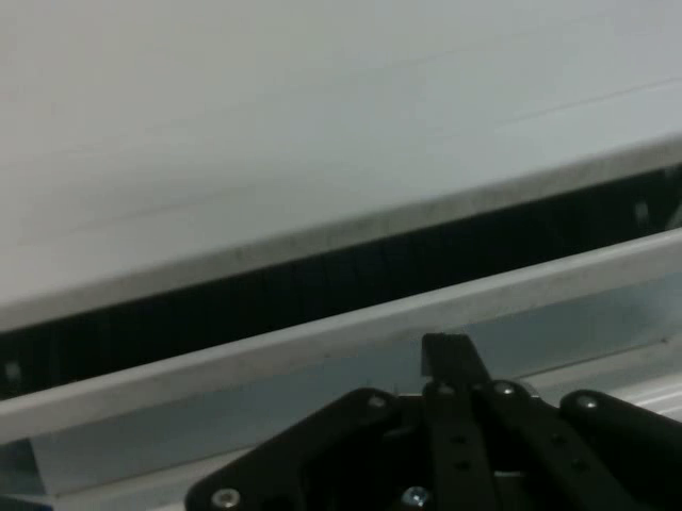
Prompt: the depth at the spot at pixel (428, 396) (cm)? Reply in plain English.
Response: Somewhere near 13.2 cm.

Prompt: From this vantage point, how far off is the spot at pixel (127, 134) (cm)? Reply in plain English.
Response: I'd estimate 23.4 cm.

Prompt: The spot at pixel (278, 250): more than 44 cm from the lens or not?
Response: Nope.

Prompt: What's the camera depth reading for the spot at pixel (201, 36) (cm)? Reply in plain English.
Response: About 25.4 cm from the camera.

